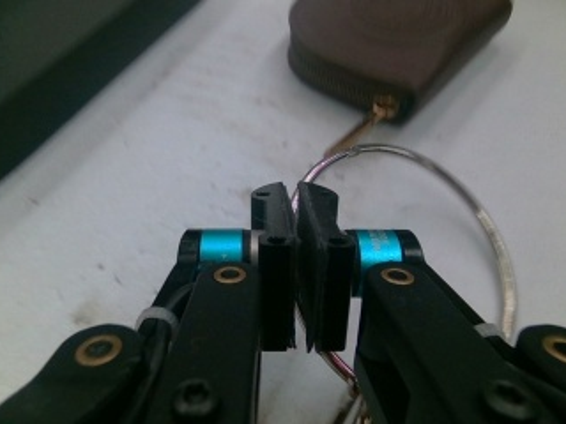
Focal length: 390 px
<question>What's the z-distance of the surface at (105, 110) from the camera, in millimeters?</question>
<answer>around 185 millimeters</answer>
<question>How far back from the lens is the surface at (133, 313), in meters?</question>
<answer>around 0.132 meters</answer>
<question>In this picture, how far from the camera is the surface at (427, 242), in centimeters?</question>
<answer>around 15.2 centimeters</answer>
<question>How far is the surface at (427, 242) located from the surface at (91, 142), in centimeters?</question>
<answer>around 15.4 centimeters</answer>
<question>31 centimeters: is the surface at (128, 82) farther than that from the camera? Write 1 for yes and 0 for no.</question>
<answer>0</answer>
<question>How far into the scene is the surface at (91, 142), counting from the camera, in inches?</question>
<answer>around 6.9 inches</answer>
